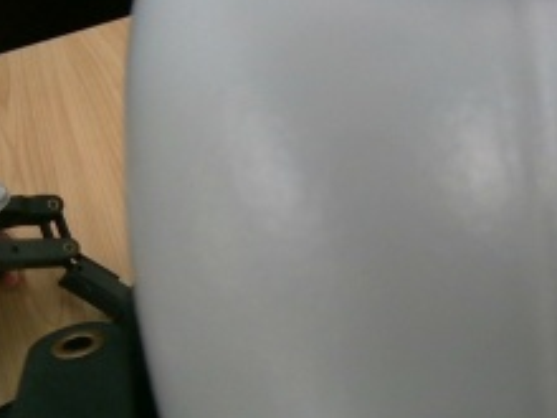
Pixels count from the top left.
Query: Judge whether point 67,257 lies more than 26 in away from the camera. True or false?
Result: false
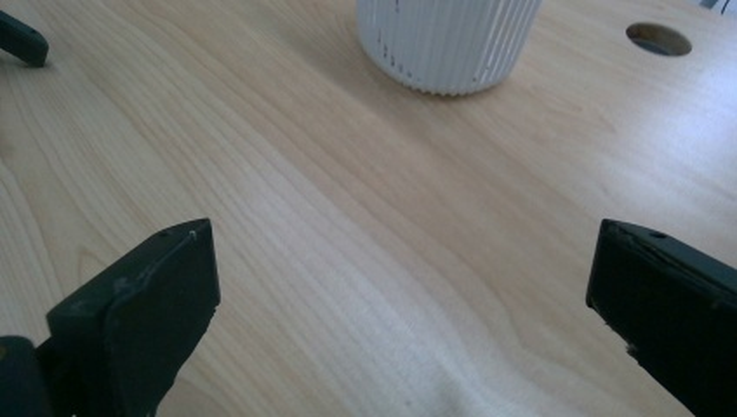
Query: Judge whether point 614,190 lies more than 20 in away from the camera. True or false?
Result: false
